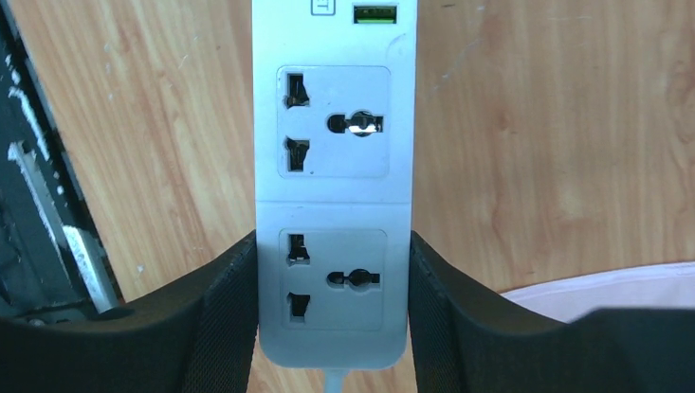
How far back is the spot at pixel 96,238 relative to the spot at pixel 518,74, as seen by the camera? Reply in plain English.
That's about 4.5 centimeters.

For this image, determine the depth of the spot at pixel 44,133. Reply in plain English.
That's 25.1 centimeters.

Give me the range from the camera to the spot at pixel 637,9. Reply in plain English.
I'd estimate 21.0 centimeters.

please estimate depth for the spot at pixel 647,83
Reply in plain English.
I'd estimate 22.0 centimeters.

